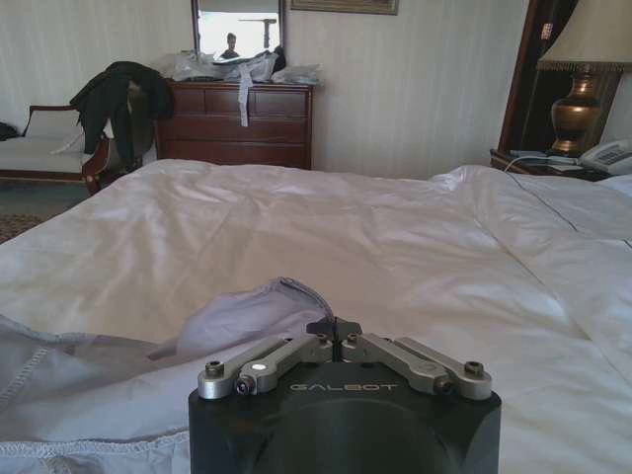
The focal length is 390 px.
Input: Work out how far the surface at <69, 26> is from the surface at <553, 247>.
Output: 12.1ft
Input: Of the surface at <553, 247> and the surface at <352, 147>, is the latter farther from the camera? Reply YES or NO.
Output: YES
Input: In terms of distance from the camera, does the surface at <54, 28> exceed the surface at <551, 297>? Reply YES or NO.
Output: YES
Input: Please determine how far apart the surface at <51, 39> and the surface at <196, 199> are.
Output: 9.9ft
Input: what is distance of the surface at <51, 39> to the camera
Output: 10.0ft
